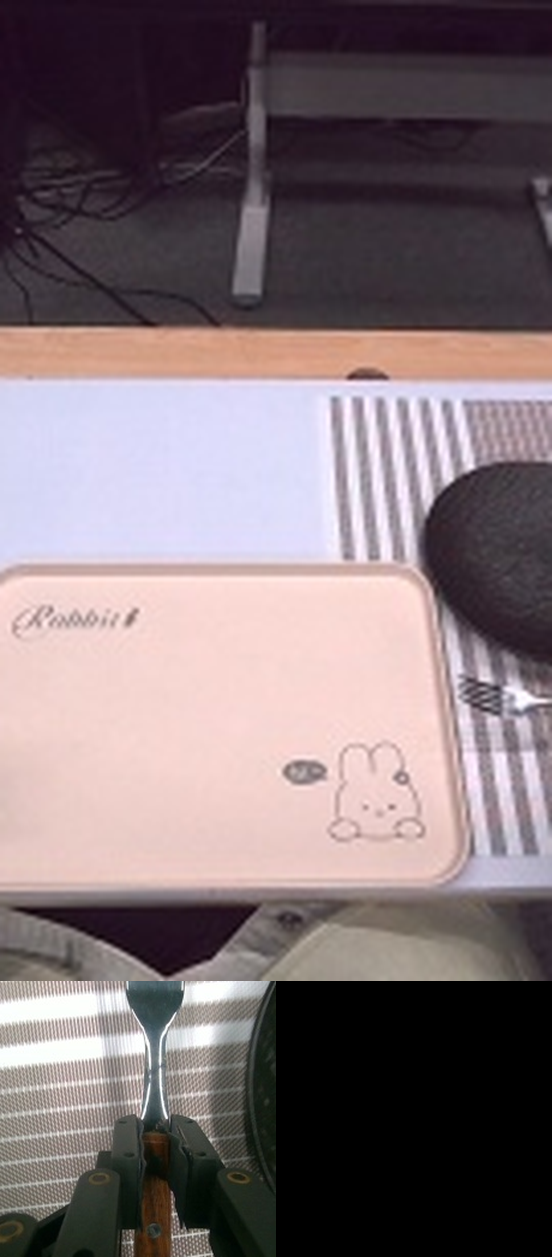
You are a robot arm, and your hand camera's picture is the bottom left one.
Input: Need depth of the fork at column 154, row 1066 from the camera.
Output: 9.5 cm
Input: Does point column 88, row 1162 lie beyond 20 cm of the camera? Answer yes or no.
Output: no
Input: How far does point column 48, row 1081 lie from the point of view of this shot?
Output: 13.7 cm
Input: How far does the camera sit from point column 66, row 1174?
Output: 14.3 cm
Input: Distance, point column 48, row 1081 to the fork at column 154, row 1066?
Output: 6.8 cm
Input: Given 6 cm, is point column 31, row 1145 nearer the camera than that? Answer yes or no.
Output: no
